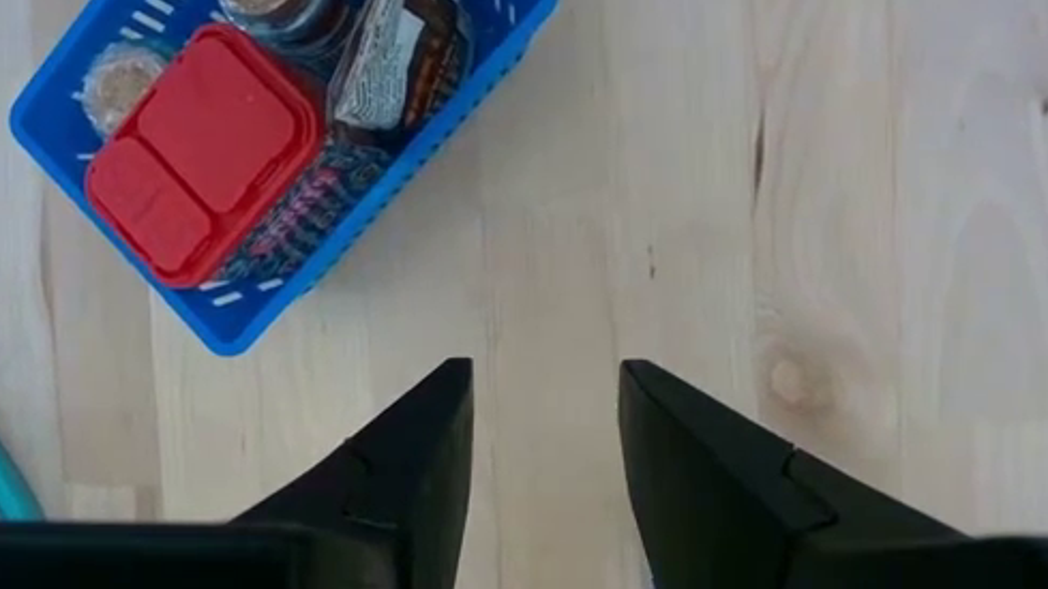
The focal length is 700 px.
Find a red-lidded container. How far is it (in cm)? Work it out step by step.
Location: (213, 144)
Opposite edges: (131, 249), (281, 64)
Apparent size = √((281 − 131)² + (249 − 64)²) = 238 px
Actual size ≈ 6.6 cm
Depth = focal length × actual size ÷ apparent size = 700 × 6.6 ÷ 238 = 19.4 cm
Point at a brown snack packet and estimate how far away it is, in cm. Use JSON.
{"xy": [403, 61], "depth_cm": 20.9}
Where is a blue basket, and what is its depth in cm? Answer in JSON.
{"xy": [153, 3], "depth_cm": 22.8}
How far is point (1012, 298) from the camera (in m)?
0.226
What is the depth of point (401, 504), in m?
0.062
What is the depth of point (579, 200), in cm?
25.1
